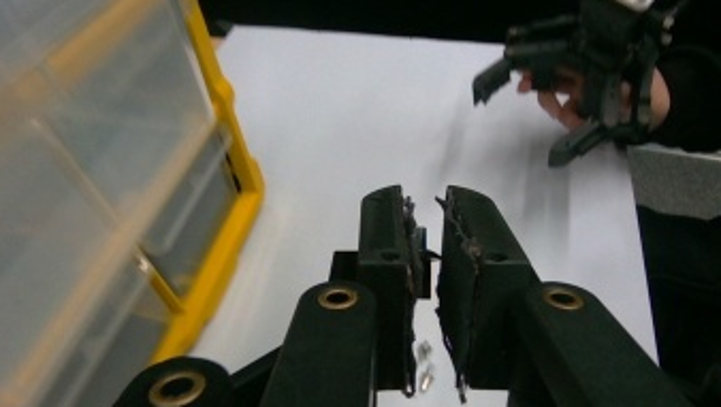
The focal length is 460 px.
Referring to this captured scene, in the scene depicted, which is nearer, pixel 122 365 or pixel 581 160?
pixel 122 365

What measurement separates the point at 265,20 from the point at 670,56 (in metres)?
1.24

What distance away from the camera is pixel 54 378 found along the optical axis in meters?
0.22

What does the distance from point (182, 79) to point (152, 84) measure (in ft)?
0.10

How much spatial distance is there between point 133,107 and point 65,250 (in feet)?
0.28

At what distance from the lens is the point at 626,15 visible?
31.4cm

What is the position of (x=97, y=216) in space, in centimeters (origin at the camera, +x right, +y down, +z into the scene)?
(-13.9, 0.7, 24.9)

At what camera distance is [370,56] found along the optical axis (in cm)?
58.5

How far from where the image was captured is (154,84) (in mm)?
279

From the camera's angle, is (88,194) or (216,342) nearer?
(88,194)

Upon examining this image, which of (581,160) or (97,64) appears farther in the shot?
(581,160)

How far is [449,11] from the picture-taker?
1.33 meters

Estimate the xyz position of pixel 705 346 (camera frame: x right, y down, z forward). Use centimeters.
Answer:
(26.4, 11.0, 33.9)

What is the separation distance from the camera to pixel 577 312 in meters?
0.07

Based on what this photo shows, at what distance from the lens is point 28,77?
0.663 feet

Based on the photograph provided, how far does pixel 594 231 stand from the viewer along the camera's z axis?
38.7 centimetres

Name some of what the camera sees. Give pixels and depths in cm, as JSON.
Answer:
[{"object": "screws", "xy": [425, 378], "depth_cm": 31.3}]
